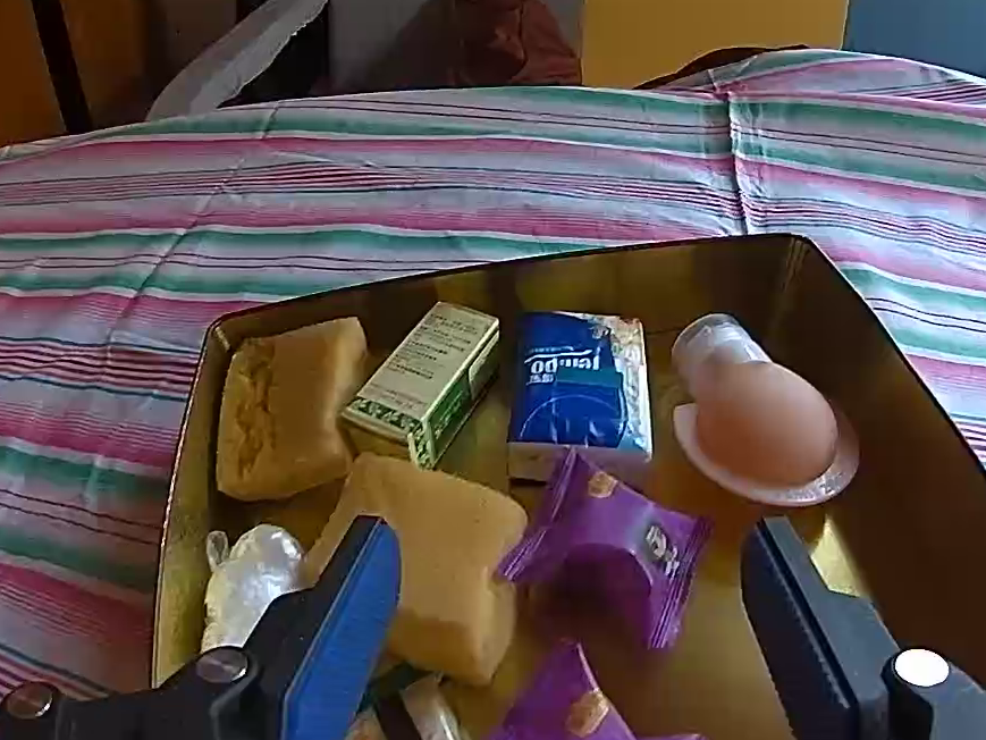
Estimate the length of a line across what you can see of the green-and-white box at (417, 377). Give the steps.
True span ≈ 3.9 cm
Edge pixels: (387, 356), (469, 414)
Span in pixels = sqrt((469 - 387)^2 + (414 - 356)^2) = 100 px
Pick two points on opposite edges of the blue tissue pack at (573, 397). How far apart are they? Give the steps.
True span ≈ 5.1 cm
Edge pixels: (514, 397), (647, 397)
Span in pixels = 647 - 514 = 133 px
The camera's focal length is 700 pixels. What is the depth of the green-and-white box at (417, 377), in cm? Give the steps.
Distance from the camera = focal length * true span / span in pixels = 700 * 3.9 / 100 = 27.3 cm
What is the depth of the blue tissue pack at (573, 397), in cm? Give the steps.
Distance from the camera = focal length * true span / span in pixels = 700 * 5.1 / 133 = 26.8 cm
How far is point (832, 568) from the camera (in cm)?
24.6
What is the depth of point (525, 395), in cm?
26.1
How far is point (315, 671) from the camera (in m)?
0.077
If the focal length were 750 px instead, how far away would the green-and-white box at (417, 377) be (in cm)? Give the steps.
Distance from the camera = focal length * true span / span in pixels = 750 * 3.9 / 100 = 29.2 cm
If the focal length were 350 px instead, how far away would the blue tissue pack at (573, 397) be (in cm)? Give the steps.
Distance from the camera = focal length * true span / span in pixels = 350 * 5.1 / 133 = 13.4 cm
